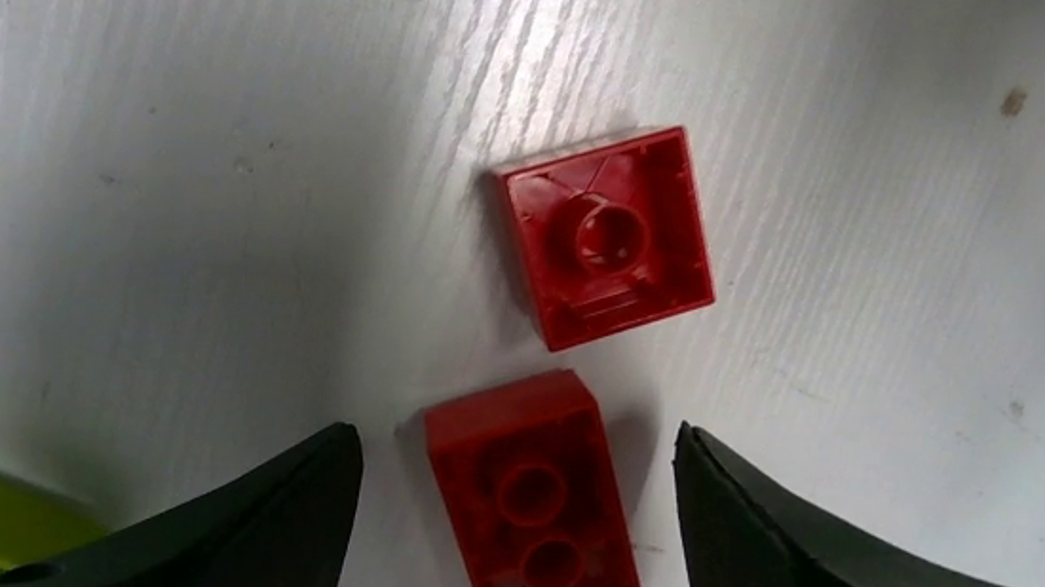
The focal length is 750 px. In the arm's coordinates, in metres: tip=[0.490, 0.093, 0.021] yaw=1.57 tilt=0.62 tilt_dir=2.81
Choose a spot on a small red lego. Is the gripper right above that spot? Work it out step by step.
Small red lego: pixel (517, 453)
Spot straight below the gripper: (514, 437)
Gap right in the picture ≈ -0.002 m
Gap up in the picture ≈ 0.003 m
Picture right, in the arm's axes = (cos(yaw), sin(yaw)) = (cos(1.57), sin(1.57)) = (0.001, 1.000)
Picture up, in the arm's axes = (-sin(yaw), cos(yaw)) = (-1.000, 0.001)
Move = gap right · picture right + gap up · picture up = -0.002 · (0.001, 1.000) + 0.003 · (-1.000, 0.001) = (-0.003, -0.002) m
Goal = tip + move = (0.490, 0.093) + (-0.003, -0.002) = (0.487, 0.091) m
Distance to move = √((-0.003)² + (-0.002)²) = 0.004 m
Lined up (within 0.02 m)? 0.004 < 0.02, so yes
